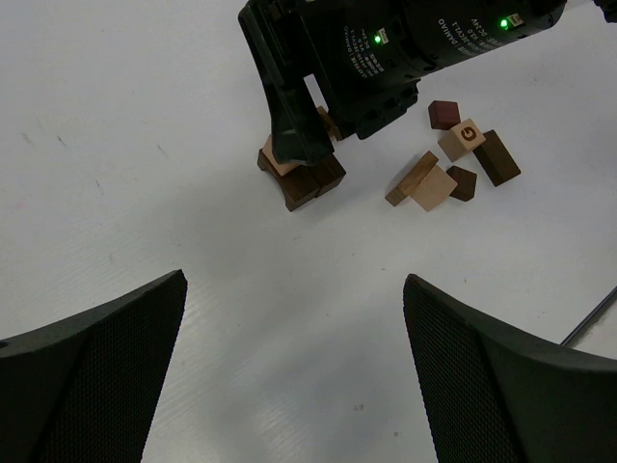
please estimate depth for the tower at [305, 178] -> 34.7 cm
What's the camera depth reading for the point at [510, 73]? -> 47.4 cm
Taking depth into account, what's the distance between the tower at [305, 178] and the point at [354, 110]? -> 12.2 cm
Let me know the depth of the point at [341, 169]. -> 35.7 cm
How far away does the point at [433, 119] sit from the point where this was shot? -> 42.3 cm
